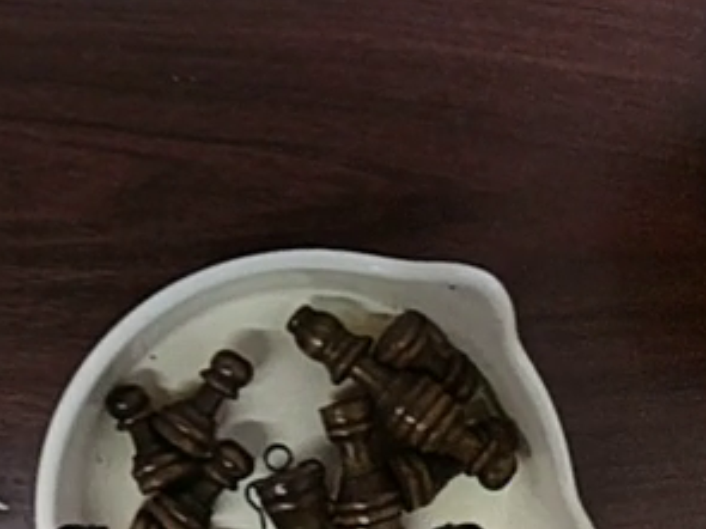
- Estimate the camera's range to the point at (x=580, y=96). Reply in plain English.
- Close to 247 mm.
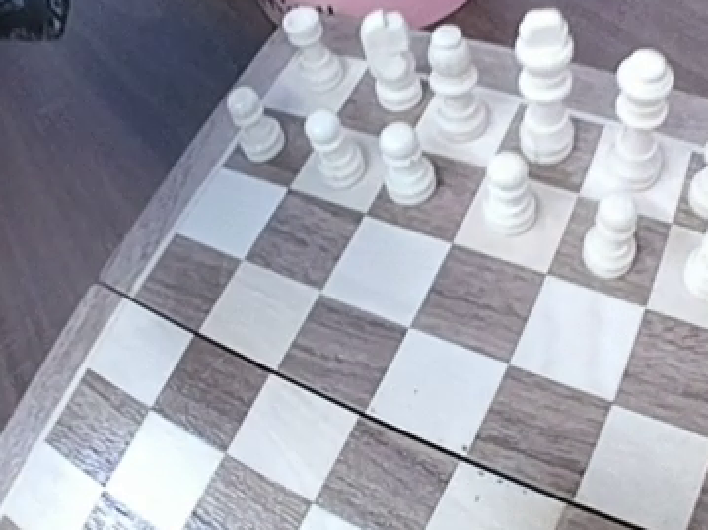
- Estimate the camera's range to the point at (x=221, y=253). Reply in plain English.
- Close to 221 mm.
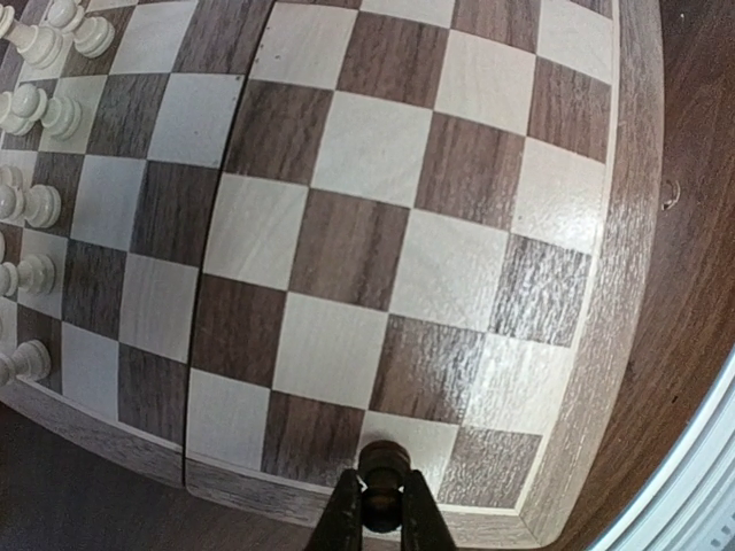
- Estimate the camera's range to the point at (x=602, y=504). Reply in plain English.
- Close to 144 mm.
